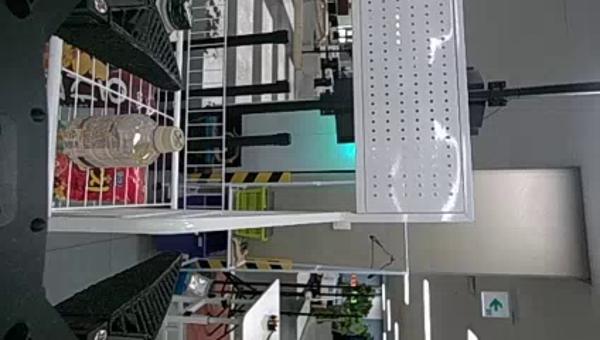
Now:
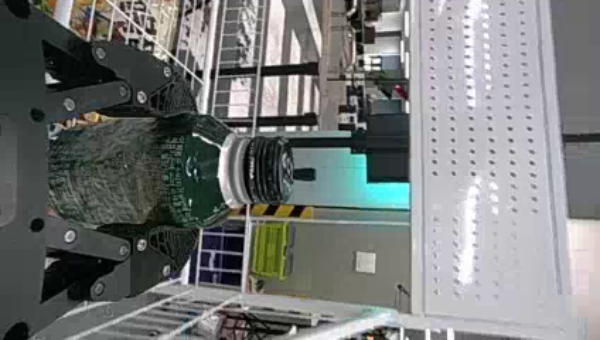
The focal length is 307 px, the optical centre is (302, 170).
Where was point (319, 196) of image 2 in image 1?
[295, 161]
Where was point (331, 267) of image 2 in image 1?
[310, 226]
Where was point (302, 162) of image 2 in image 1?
[277, 127]
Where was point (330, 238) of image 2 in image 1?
[308, 201]
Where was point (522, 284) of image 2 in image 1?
[437, 183]
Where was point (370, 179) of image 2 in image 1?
[339, 139]
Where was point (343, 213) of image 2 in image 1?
[318, 176]
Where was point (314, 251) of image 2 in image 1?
hidden
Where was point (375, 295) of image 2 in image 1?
[351, 249]
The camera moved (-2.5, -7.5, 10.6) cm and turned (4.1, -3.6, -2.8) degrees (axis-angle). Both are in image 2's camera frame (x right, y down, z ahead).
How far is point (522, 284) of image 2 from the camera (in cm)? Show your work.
Same point in image 1: (437, 183)
Lens distortion: small
Without the rotation = (437, 183) rotated by (-4.1, 3.6, 2.8) degrees = (460, 213)
Parallax in y = 213 − 284 = -71 px
Pixels from centre = 213 − 170 = 43 px
Depth = (focal length × move down − pixels from centre × move ahead) / parallax = (307 × (-7.5) − 43 × 10.6) / (-71) = (-2302.5 − 455.8) / (-71) = -2758.3 / (-71) = 38.8 cm
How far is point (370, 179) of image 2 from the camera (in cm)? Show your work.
Same point in image 1: (339, 139)
Lens distortion: small
Without the rotation = (339, 139) rotated by (-4.1, 3.6, 2.8) degrees = (359, 163)
Parallax in y = 163 − 179 = -16 px
Pixels from centre = 163 − 170 = -7 px
Depth = (focal length × move down − pixels from centre × move ahead) / parallax = (307 × (-7.5) − (-7) × 10.6) / (-16) = (-2302.5 − (-74.2)) / (-16) = -2228.3 / (-16) = 139.3 cm
